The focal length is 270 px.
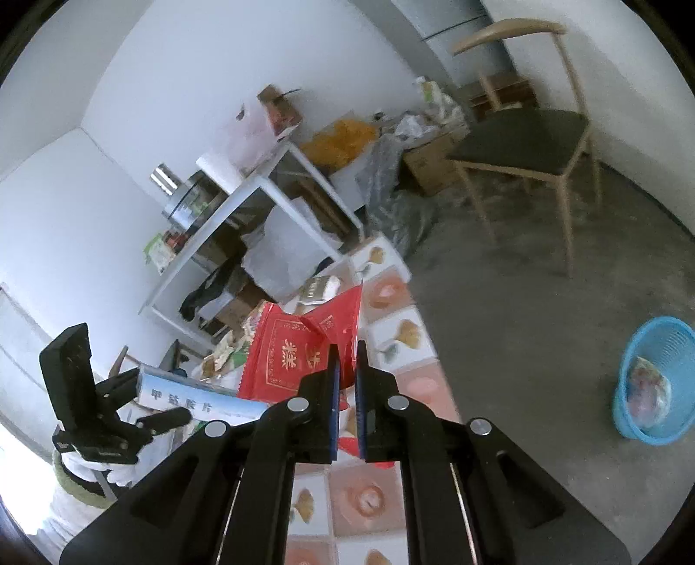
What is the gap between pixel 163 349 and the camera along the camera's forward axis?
1.71 m

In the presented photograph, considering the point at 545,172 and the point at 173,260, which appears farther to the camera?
the point at 173,260

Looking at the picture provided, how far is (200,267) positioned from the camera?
5.869 ft

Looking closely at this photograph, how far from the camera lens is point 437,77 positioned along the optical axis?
117.5 centimetres

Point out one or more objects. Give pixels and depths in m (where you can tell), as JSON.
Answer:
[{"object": "basket", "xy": [652, 383]}, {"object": "white shelf", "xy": [249, 187], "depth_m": 0.829}, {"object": "red plastic wrapper", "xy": [300, 348]}]

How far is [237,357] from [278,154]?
86.4 cm

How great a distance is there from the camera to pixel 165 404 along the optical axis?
0.572ft

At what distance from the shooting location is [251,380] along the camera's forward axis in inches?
5.95

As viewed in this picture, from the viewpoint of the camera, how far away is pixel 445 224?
1.17 metres

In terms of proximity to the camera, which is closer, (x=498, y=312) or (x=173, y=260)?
(x=498, y=312)

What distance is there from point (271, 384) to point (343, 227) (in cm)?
161.3

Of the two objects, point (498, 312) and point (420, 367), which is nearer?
point (420, 367)

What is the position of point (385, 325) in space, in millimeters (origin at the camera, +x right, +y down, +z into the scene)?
(60, 57, 385)

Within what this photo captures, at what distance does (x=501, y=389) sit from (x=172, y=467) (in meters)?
0.77

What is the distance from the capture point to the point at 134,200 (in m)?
1.92

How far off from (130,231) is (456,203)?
257.1 cm

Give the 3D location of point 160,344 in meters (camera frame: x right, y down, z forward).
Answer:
(-1.458, 0.455, 1.709)

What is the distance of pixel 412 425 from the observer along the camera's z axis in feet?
0.23
